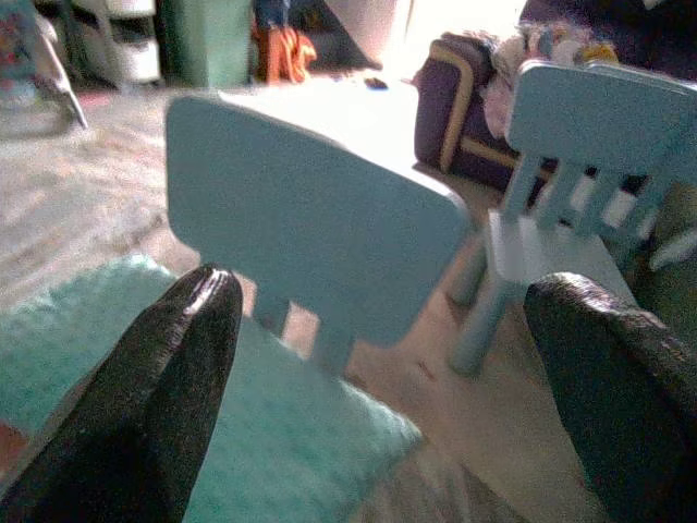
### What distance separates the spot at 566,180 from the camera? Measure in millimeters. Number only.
1060

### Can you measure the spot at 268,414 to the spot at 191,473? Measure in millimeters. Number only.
336

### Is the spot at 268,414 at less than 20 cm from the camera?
No.

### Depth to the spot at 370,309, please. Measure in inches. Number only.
18.4

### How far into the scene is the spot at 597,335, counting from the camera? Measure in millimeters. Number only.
77

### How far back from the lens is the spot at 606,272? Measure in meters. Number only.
0.980

